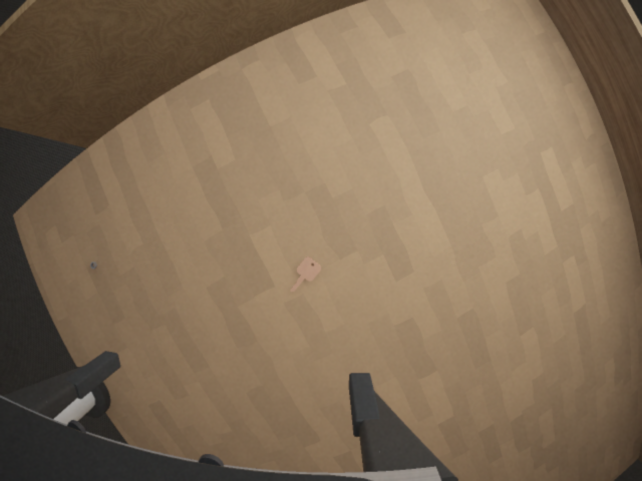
Q1. Say which is nearer to the lens: the key near 306,272 or the point at 121,94.
A1. The key near 306,272

Q2. what depth is the point at 405,401 at
[inches]
A2. 16.9 inches

Q3. If I'm looking through this camera, how far away is the point at 63,232 in inches?
A3. 15.9 inches

